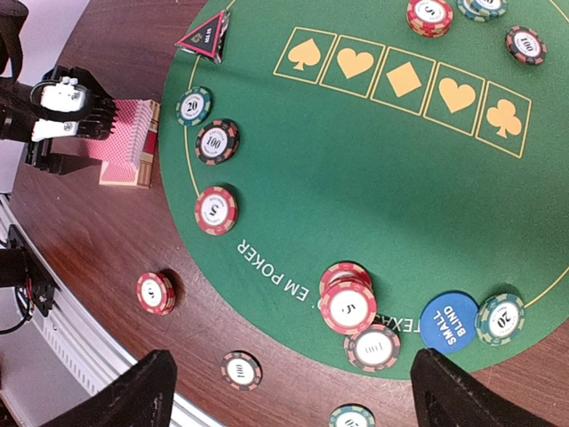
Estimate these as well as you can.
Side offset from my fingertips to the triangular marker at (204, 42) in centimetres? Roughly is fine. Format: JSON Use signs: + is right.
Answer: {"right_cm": -9}
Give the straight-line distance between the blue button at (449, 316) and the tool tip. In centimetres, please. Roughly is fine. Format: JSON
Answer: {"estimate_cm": 16}
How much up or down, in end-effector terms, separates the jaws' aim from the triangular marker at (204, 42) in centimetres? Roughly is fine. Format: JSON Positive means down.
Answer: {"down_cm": -14}
